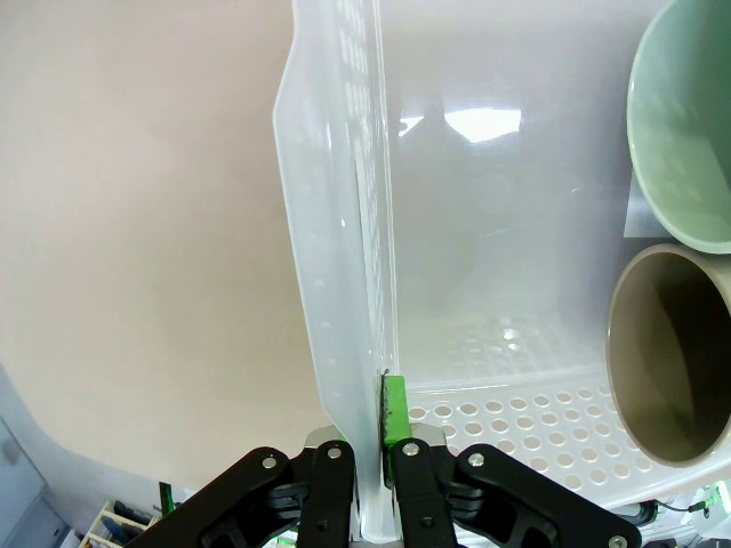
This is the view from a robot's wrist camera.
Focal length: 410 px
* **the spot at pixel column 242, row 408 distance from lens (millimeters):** 267
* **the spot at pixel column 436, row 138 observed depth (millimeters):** 170
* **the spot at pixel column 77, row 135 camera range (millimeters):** 191
